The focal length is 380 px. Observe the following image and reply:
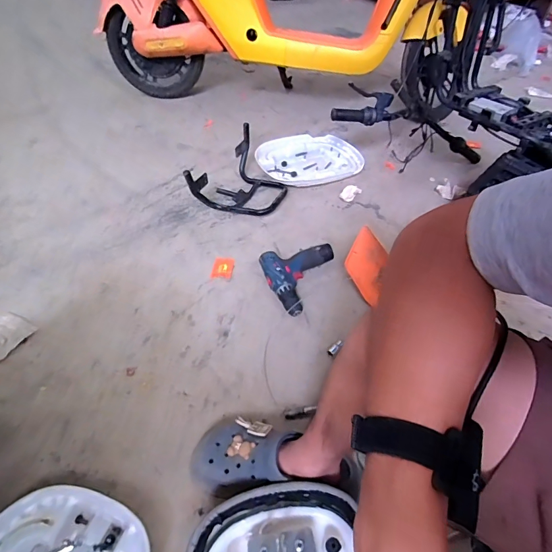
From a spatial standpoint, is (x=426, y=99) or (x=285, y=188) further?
(x=426, y=99)

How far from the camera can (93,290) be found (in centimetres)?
90.6

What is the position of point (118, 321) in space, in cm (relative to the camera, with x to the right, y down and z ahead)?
(-34.2, 9.8, 85.3)

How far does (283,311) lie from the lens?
0.87 m

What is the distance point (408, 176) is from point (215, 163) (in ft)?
2.17

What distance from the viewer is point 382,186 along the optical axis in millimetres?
1215

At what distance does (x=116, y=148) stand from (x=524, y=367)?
132.0cm

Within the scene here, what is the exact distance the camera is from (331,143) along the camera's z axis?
4.424 ft

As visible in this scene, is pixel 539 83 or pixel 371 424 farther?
pixel 539 83

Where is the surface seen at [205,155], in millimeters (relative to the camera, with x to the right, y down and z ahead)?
(-239, -414, 1318)

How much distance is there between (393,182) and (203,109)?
81.5cm

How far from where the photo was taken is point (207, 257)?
98.9 centimetres

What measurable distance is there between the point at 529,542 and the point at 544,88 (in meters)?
2.37

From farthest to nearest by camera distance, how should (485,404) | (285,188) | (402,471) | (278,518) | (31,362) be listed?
(285,188) → (31,362) → (278,518) → (485,404) → (402,471)

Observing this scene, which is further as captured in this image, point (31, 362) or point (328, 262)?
point (328, 262)

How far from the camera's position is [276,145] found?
129.5cm

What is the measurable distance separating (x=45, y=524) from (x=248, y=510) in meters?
0.30

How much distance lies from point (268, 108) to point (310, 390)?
1223 mm

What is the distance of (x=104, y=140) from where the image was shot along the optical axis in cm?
130.8

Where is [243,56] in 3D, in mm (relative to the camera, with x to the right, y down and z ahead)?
(-119, -817, 1414)

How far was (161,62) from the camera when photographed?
4.932 feet

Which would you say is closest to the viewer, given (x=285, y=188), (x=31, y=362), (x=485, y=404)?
(x=485, y=404)

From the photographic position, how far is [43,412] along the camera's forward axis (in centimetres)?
71.5
